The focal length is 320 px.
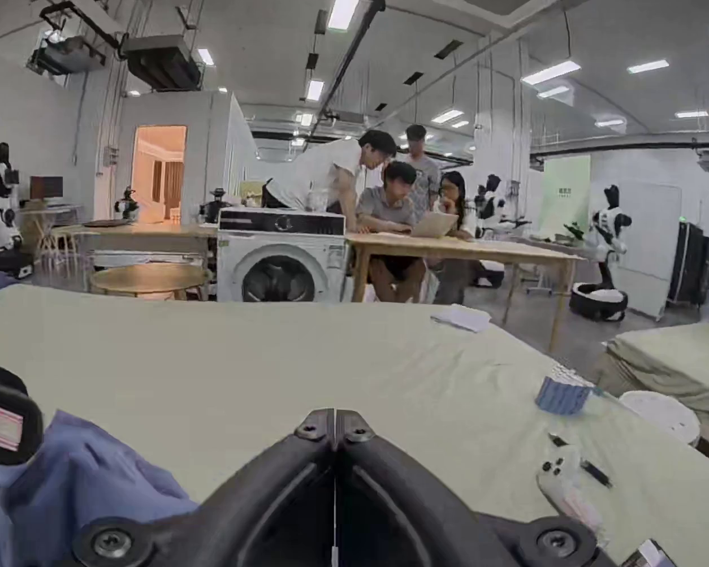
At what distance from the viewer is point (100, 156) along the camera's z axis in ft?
14.30

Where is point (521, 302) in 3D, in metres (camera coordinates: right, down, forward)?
(2.051, 0.247, 3.624)

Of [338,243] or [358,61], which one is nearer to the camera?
[338,243]

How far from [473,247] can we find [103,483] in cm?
184.7

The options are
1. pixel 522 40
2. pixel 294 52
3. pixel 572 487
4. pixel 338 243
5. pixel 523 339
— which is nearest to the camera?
pixel 572 487

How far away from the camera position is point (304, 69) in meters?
7.43

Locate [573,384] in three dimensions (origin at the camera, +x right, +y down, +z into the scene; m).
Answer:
(0.423, 0.195, 0.511)

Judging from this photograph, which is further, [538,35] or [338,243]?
[538,35]

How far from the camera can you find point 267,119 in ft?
25.82

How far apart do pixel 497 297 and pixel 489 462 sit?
12.212 feet

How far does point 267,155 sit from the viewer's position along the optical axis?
7.83m

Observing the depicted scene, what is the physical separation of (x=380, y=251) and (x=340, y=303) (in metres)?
0.57

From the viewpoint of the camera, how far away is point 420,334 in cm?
83.6

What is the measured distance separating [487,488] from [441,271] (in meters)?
2.16

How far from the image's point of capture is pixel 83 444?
272 millimetres

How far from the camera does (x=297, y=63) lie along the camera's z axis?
7238mm

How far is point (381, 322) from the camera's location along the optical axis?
2.948 ft

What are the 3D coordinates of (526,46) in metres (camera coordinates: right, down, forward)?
(4.009, -5.266, 5.297)

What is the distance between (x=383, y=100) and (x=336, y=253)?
346.81 inches

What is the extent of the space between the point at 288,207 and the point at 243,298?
0.69 m

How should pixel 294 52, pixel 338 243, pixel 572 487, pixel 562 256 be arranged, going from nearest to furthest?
1. pixel 572 487
2. pixel 338 243
3. pixel 562 256
4. pixel 294 52

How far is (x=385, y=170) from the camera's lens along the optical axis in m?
2.19
